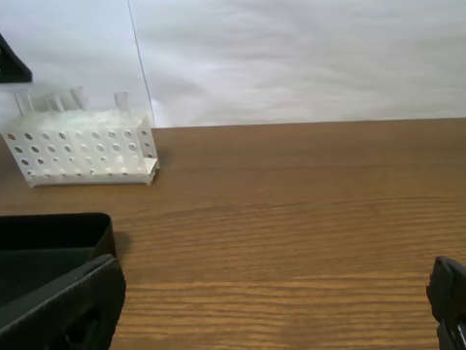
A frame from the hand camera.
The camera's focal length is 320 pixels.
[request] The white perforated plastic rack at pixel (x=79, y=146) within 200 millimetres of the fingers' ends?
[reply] no
